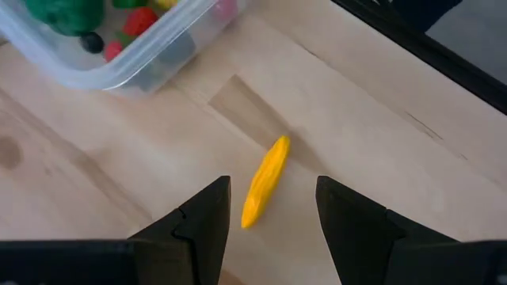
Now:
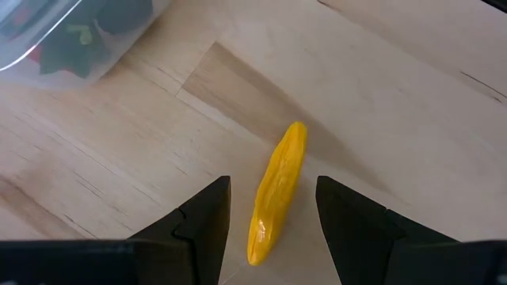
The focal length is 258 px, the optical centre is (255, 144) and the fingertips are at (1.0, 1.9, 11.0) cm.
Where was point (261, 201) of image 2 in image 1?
[253, 185]
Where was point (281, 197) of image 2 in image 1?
[267, 184]
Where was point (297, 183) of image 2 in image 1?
[279, 176]
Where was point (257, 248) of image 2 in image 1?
[249, 214]
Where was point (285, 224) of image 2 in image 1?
[269, 202]
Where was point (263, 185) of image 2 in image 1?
[256, 176]
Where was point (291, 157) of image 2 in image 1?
[277, 159]
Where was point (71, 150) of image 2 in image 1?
[130, 138]
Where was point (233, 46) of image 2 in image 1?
[246, 78]
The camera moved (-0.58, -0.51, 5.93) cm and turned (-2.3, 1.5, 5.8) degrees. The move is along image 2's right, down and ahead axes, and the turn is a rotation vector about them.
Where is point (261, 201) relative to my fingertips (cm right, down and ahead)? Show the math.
Match in image 1: (253, 185)
Lens distortion: small
Without the rotation = (253, 185) rotated by (2.3, -1.5, -5.8) degrees = (250, 175)
Parallax in y = 175 - 201 = -26 px
Pixels from centre = 175 - 144 = 31 px
Depth = (focal length × move down - pixels from centre × move ahead) / parallax = (258 × (-0.51) - 31 × 5.93) / (-26) = (-131.58 - 183.83) / (-26) = -315.41 / (-26) = 12.1 cm
Right of the camera = (x - centre x) × depth / focal length = (261 - 255) × 12.1 / 258 = 0.3 cm
Down from the camera = (y - centre y) × depth / focal length = (201 - 144) × 12.1 / 258 = 2.7 cm
Offset = (right, down, depth) - fingertips = (0.3, 2.7, 12.1) - (1.0, 1.9, 11.0) = (-0.7, 0.8, 1.1) cm
If I closed now, would that point be between the fingertips? maybe
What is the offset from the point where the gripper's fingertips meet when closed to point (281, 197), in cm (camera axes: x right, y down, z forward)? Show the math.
Match in image 1: (267, 184)
Lens distortion: small
Without the rotation = (267, 184) rotated by (2.3, -1.5, -5.8) degrees = (264, 172)
Parallax in y = 172 - 197 = -25 px
Pixels from centre = 172 - 144 = 28 px
Depth = (focal length × move down - pixels from centre × move ahead) / parallax = (258 × (-0.51) - 28 × 5.93) / (-25) = (-131.58 - 166.04) / (-25) = -297.62 / (-25) = 11.9 cm
Right of the camera = (x - centre x) × depth / focal length = (281 - 255) × 11.9 / 258 = 1.2 cm
Down from the camera = (y - centre y) × depth / focal length = (197 - 144) × 11.9 / 258 = 2.4 cm
Offset = (right, down, depth) - fingertips = (1.2, 2.4, 11.9) - (1.0, 1.9, 11.0) = (0.2, 0.5, 0.9) cm
If I closed now, would that point be between the fingertips? maybe
